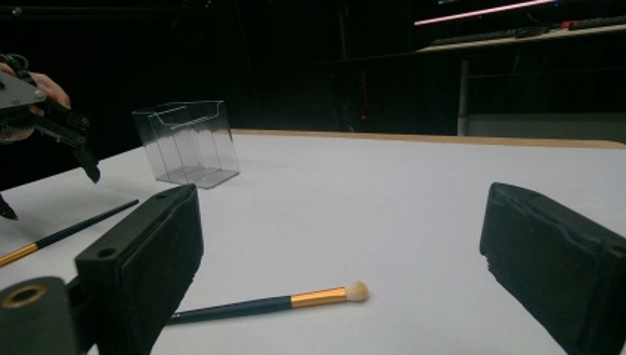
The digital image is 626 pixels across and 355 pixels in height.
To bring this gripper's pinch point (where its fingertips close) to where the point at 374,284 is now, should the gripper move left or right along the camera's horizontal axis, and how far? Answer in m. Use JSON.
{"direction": "right", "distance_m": 0.032}

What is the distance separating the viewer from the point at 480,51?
102.8cm

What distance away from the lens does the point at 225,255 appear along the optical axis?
0.27 metres

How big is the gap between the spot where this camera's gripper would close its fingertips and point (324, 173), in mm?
297

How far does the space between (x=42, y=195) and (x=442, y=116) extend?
186.9cm

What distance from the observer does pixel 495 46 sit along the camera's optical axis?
1005 mm

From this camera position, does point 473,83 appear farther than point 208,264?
Yes

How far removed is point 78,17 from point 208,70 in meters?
0.59

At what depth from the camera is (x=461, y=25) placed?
1516 millimetres

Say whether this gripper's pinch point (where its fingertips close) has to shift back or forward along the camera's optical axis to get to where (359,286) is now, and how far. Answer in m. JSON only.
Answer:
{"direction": "forward", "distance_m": 0.087}

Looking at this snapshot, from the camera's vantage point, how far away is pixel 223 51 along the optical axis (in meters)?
1.59

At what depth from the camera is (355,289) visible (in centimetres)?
19.8

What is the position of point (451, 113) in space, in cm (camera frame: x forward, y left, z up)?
(185.1, -80.1, 37.1)

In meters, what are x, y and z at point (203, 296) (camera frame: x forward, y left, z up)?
(0.223, 0.076, -0.083)

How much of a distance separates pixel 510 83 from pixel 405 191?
1.69 m

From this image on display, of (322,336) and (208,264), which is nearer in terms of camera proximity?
(322,336)

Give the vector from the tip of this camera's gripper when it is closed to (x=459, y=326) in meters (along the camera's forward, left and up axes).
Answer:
(0.060, -0.071, -0.074)

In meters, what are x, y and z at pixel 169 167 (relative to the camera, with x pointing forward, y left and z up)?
(0.436, 0.195, 0.013)

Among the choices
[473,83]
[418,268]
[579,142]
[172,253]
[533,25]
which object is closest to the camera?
[172,253]

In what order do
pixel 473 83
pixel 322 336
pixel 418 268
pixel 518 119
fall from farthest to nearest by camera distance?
pixel 473 83
pixel 518 119
pixel 418 268
pixel 322 336

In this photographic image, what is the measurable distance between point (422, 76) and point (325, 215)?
1.74 m

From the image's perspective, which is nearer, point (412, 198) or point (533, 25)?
point (412, 198)

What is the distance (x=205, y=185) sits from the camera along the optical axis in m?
0.41

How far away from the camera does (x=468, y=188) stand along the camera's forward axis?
0.32 m

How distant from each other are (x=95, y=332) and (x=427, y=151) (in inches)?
16.66

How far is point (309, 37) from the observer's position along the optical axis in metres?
1.62

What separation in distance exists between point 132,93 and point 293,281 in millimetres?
1279
